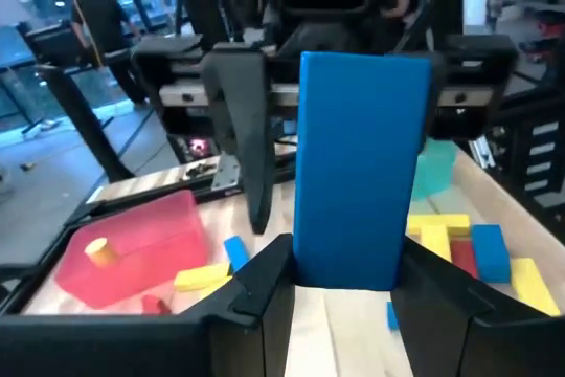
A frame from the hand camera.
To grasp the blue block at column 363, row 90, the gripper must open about 28 millimeters.
